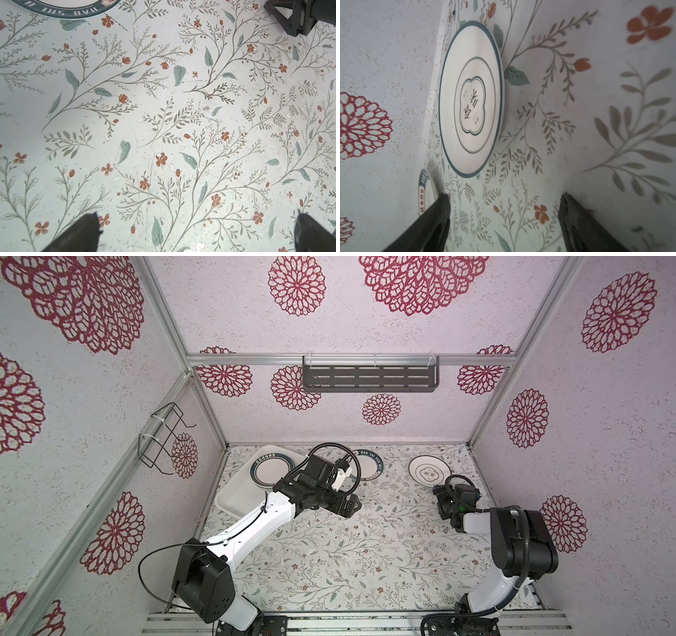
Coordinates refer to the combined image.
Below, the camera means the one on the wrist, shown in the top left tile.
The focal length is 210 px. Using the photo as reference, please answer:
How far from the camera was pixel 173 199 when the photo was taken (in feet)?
0.942

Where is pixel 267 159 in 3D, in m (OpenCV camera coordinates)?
(0.163, 0.052, 0.325)

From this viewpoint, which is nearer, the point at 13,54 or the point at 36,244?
the point at 36,244

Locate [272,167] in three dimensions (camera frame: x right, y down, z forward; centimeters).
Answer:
(17.2, 6.4, 32.4)

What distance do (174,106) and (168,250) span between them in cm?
17.5

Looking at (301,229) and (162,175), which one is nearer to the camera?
(301,229)

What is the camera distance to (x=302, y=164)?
0.338 metres

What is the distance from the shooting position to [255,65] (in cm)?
34.7

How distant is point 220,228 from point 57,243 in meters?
0.256

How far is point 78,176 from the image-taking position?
0.882 ft

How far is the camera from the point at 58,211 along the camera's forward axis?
10.26 inches

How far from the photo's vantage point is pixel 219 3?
35.2cm

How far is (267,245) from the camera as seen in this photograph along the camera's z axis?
304 millimetres

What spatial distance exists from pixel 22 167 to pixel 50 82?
0.097 m

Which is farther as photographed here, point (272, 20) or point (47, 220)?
point (272, 20)

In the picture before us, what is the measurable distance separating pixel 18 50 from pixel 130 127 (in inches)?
6.30

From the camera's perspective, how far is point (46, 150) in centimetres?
26.6
